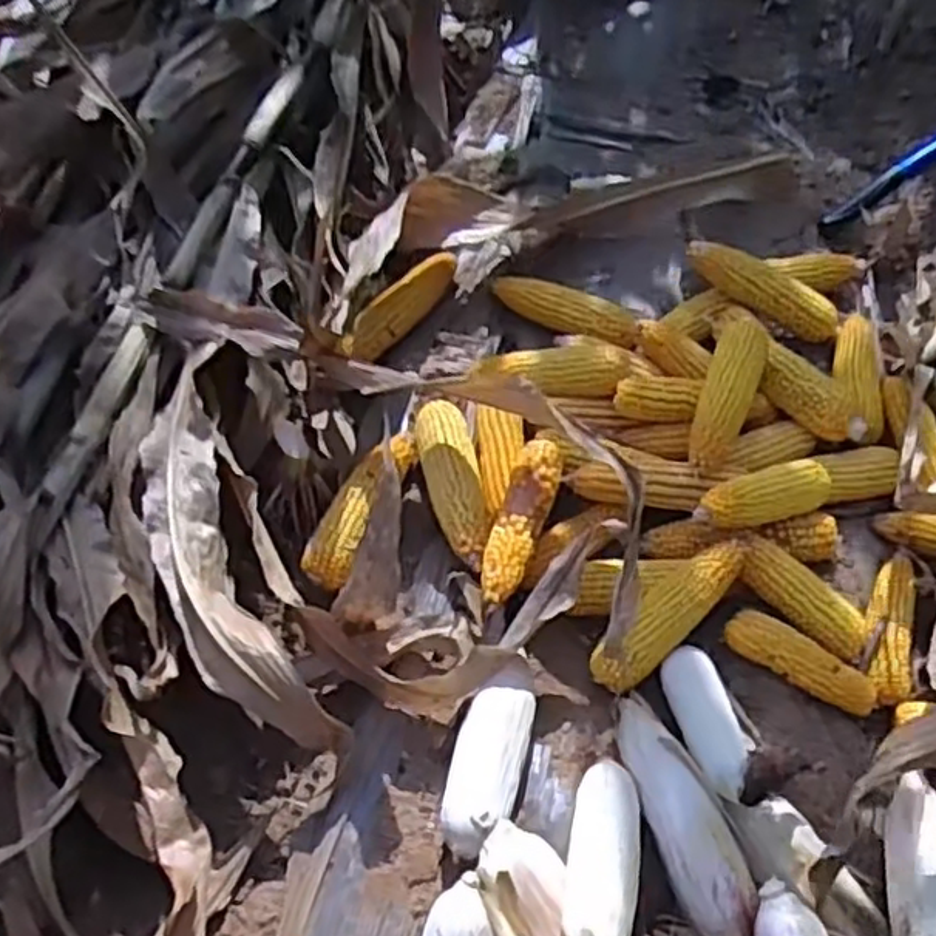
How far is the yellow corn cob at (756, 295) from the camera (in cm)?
108.9
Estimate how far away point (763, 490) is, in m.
0.866
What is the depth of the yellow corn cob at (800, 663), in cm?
85.9
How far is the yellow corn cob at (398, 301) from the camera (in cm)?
108.7
